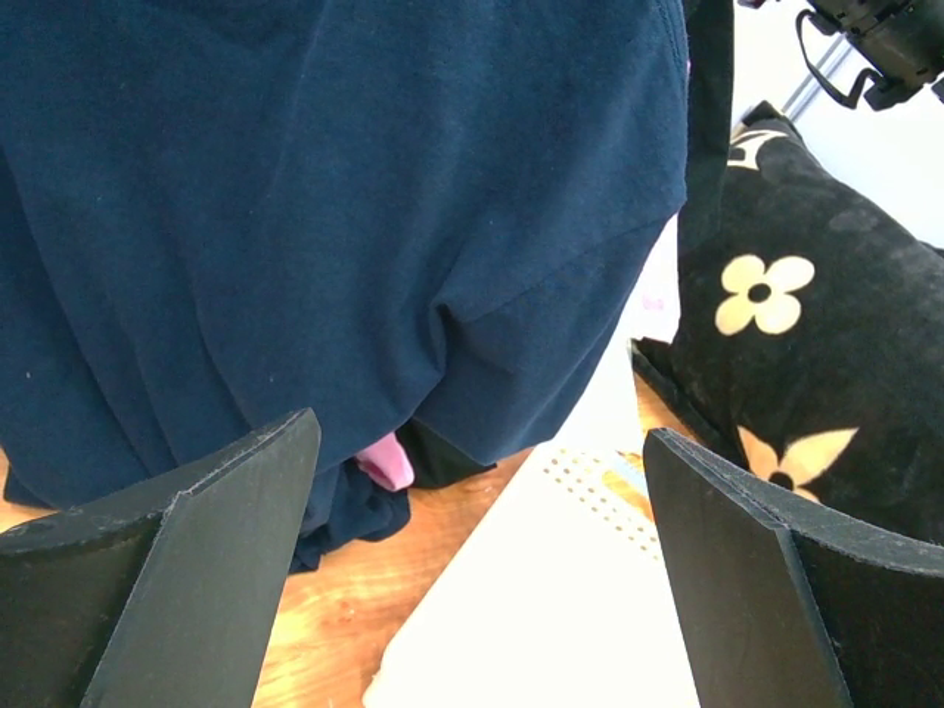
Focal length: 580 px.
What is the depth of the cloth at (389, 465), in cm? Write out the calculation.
Actual size ≈ 3.1 cm
Endpoints: (370, 477), (405, 456)
Size in the image = sqrt((405 - 370)^2 + (477 - 456)^2) = 41 px
Depth = focal length * actual size / size in the image = 580 * 3.1 / 41 = 43.9 cm
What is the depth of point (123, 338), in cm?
28.9
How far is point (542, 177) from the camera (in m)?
0.20
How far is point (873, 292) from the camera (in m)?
0.61
